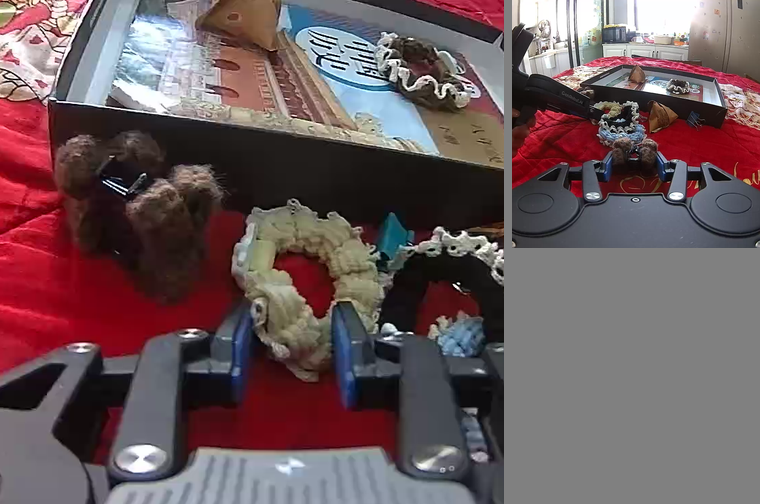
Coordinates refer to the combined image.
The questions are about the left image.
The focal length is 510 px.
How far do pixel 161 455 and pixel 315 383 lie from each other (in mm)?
98

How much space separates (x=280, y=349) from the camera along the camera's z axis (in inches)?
5.94

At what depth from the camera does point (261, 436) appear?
0.14m

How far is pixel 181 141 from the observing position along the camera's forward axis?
0.17 metres

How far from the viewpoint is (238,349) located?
106 mm

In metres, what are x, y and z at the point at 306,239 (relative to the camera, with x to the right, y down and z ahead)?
(0.020, -0.005, 0.189)

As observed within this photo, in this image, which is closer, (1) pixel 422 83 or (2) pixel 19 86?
(2) pixel 19 86

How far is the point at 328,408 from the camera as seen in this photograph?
0.15 meters

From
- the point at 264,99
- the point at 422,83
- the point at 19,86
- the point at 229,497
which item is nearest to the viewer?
the point at 229,497

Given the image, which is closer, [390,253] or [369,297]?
[369,297]

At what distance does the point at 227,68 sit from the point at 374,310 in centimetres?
16.0

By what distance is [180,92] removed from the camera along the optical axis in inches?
9.34

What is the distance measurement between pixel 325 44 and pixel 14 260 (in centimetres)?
24.6

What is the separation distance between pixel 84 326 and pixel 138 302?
0.02 m

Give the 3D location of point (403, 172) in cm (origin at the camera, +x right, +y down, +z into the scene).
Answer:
(6.0, -3.1, 19.4)

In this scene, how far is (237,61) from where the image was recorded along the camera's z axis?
271 millimetres

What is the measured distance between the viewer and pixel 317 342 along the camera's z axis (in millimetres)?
152

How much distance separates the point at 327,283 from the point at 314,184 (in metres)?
0.04

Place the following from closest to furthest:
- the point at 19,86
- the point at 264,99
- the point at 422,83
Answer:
the point at 19,86 → the point at 264,99 → the point at 422,83

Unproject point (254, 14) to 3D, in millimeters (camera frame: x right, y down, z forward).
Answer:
(0, -136, 269)

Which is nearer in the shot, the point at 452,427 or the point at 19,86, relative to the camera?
the point at 452,427

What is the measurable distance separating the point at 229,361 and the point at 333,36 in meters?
0.29

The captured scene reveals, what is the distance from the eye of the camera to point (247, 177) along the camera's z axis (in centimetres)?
18.9
